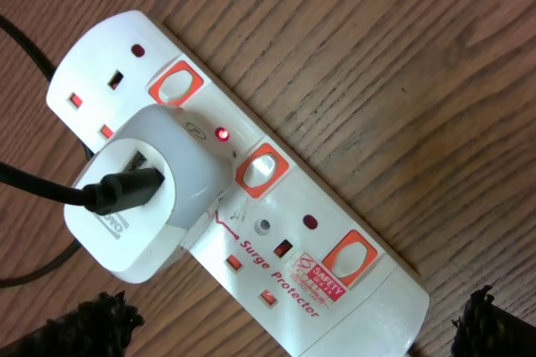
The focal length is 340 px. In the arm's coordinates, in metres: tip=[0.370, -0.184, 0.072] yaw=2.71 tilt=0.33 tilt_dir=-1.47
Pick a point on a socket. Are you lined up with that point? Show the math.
Socket: pixel (310, 268)
Spot straight below the gripper: (319, 250)
Offset right in the image ≈ -0.004 m
Offset up in the image ≈ -0.008 m
Image right, in the arm's axes = (cos(yaw), sin(yaw)) = (cos(2.71), sin(2.71)) = (-0.908, 0.418)
Image up, in the arm's axes = (-sin(yaw), cos(yaw)) = (-0.418, -0.908)
Move = offset right × image right + offset up × image up = -0.004 × (-0.908, 0.418) + (-0.008) × (-0.418, -0.908) = (0.007, 0.006) m
New position = tip + move = (0.370, -0.184) + (0.007, 0.006) = (0.377, -0.178) m
Length of the move = √(0.007² + 0.006²) = 0.009 m
Lined up (within 0.02 m)? 0.009 < 0.02, so yes
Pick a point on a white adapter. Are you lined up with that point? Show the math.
White adapter: pixel (147, 206)
Spot straight below the gripper: (319, 250)
Offset right in the image ≈ -0.059 m
Offset up in the image ≈ 0.023 m
Image right, in the arm's axes = (cos(yaw), sin(yaw)) = (cos(2.71), sin(2.71)) = (-0.908, 0.418)
Image up, in the arm's axes = (-sin(yaw), cos(yaw)) = (-0.418, -0.908)
Move = offset right × image right + offset up × image up = -0.059 × (-0.908, 0.418) + 0.023 × (-0.418, -0.908) = (0.044, -0.046) m
New position = tip + move = (0.370, -0.184) + (0.044, -0.046) = (0.414, -0.230) m
Length of the move = √(0.044² + (-0.046)²) = 0.064 m
Lined up (within 0.02 m)? 0.064 ≥ 0.02, so no
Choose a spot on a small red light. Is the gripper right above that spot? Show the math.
Small red light: pixel (221, 134)
Spot straight below the gripper: (319, 250)
Offset right in the image ≈ -0.044 m
Offset up in the image ≈ 0.050 m
Image right, in the arm's axes = (cos(yaw), sin(yaw)) = (cos(2.71), sin(2.71)) = (-0.908, 0.418)
Image up, in the arm's axes = (-sin(yaw), cos(yaw)) = (-0.418, -0.908)
Move = offset right × image right + offset up × image up = -0.044 × (-0.908, 0.418) + 0.050 × (-0.418, -0.908) = (0.019, -0.064) m
New position = tip + move = (0.370, -0.184) + (0.019, -0.064) = (0.389, -0.248) m
Length of the move = √(0.019² + (-0.064)²) = 0.067 m
Lined up (within 0.02 m)? 0.067 ≥ 0.02, so no
